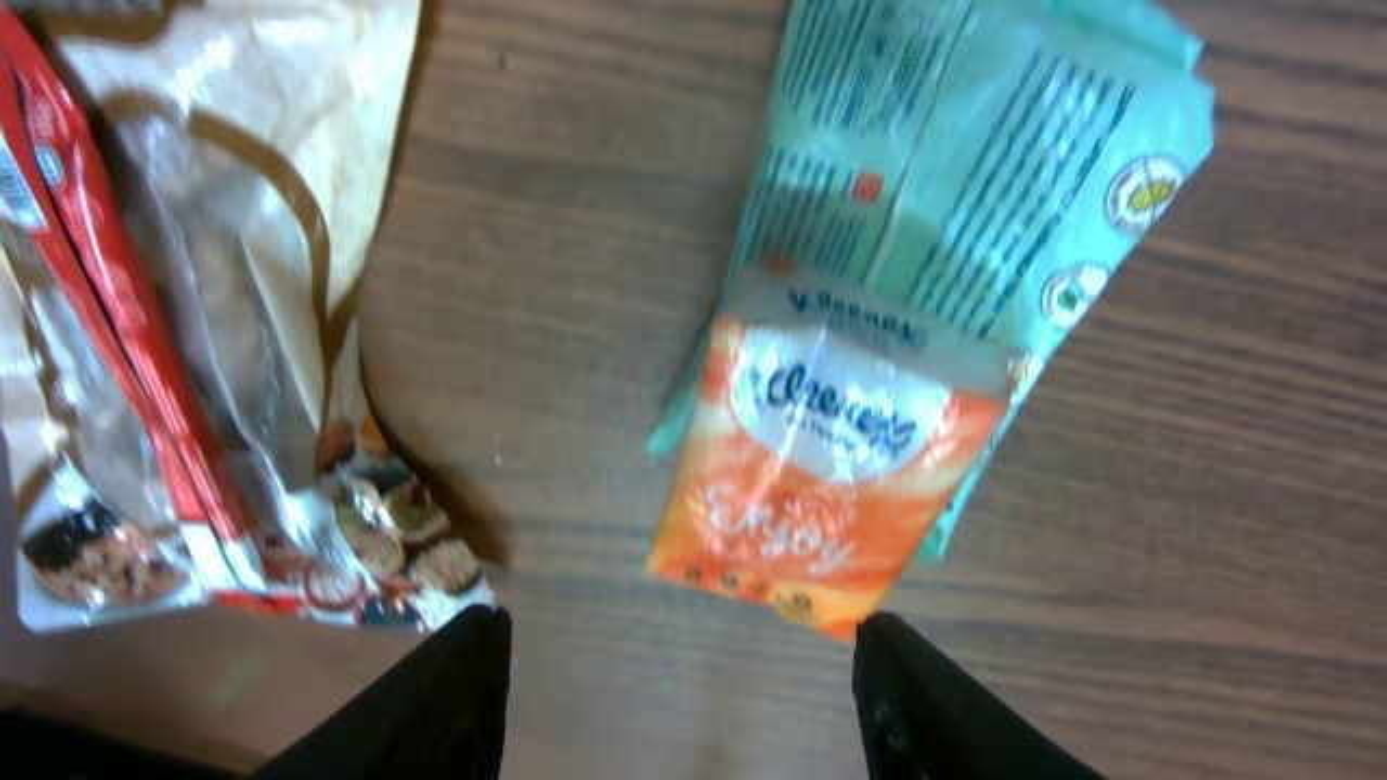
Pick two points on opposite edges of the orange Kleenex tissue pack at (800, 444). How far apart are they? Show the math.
Physical size: about 4.9 cm
Endpoints: (697, 409), (951, 496)
Size in pixels = sqrt((951 - 697)^2 + (496 - 409)^2) = 268 px
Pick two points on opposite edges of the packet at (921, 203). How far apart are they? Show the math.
Physical size: about 6.8 cm
Endpoints: (769, 103), (1085, 312)
Size in pixels = sqrt((1085 - 769)^2 + (312 - 103)^2) = 379 px
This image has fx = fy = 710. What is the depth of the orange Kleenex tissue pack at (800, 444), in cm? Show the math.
Depth = focal length * physical size / size in pixels = 710 * 4.9 / 268 = 13.0 cm
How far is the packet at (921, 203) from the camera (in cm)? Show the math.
Depth = focal length * physical size / size in pixels = 710 * 6.8 / 379 = 12.7 cm
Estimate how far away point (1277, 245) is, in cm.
14.1
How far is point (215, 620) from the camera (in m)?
0.275
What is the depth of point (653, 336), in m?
0.180
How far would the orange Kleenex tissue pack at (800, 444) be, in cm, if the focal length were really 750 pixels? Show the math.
Depth = focal length * physical size / size in pixels = 750 * 4.9 / 268 = 13.7 cm
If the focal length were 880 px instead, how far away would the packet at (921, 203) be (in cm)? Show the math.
Depth = focal length * physical size / size in pixels = 880 * 6.8 / 379 = 15.8 cm
